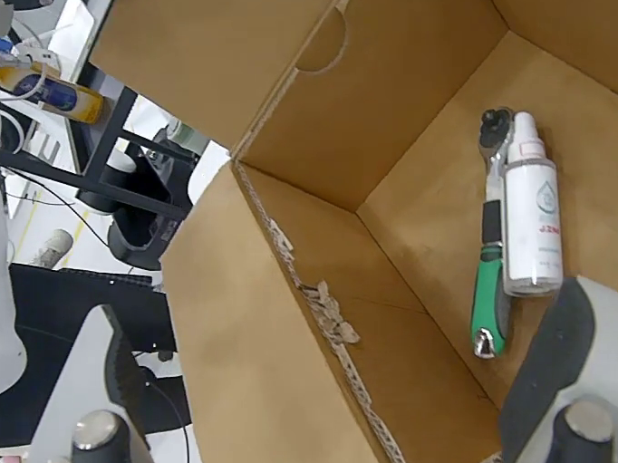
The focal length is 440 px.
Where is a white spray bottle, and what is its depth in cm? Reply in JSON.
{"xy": [533, 212], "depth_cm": 31.5}
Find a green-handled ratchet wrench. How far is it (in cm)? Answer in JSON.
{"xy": [490, 255], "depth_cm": 34.4}
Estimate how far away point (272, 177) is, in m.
0.402
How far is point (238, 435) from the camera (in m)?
0.277
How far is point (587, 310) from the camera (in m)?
0.085
